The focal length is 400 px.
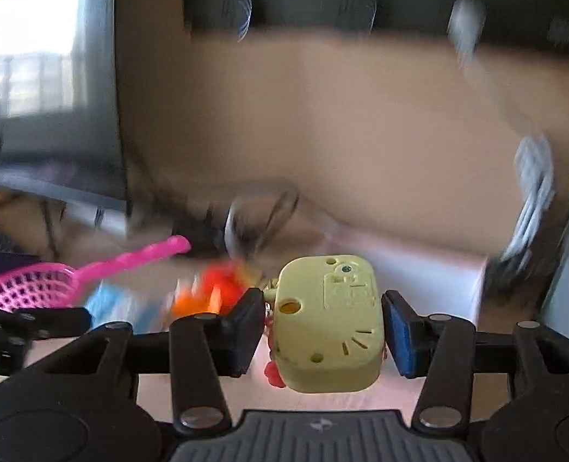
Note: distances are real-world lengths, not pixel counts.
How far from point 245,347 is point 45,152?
1.982ft

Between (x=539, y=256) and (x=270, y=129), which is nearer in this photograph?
(x=539, y=256)

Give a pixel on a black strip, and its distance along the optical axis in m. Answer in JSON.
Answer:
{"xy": [385, 9], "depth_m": 0.376}

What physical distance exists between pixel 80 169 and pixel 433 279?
0.503 metres

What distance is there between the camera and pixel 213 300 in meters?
0.459

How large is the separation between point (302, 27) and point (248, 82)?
11.1 cm

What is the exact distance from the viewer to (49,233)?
0.628 m

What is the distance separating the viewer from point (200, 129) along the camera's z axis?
579mm

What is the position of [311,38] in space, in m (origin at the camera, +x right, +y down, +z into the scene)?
(0.029, -0.228, 0.441)

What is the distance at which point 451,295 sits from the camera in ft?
1.518

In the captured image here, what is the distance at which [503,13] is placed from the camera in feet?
1.052

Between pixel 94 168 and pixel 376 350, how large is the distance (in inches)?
20.01

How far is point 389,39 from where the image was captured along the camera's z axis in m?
0.403

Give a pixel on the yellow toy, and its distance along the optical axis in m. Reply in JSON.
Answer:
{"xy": [326, 324], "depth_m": 0.122}

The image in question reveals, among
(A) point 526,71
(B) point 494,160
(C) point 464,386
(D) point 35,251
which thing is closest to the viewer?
(C) point 464,386

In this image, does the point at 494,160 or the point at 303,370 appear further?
the point at 494,160

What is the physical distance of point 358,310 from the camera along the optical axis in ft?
0.404

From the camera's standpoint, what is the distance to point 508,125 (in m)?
0.393

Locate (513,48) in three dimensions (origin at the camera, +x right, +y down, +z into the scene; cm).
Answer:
(23.4, -18.8, 33.7)

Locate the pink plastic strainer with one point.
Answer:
(30, 286)
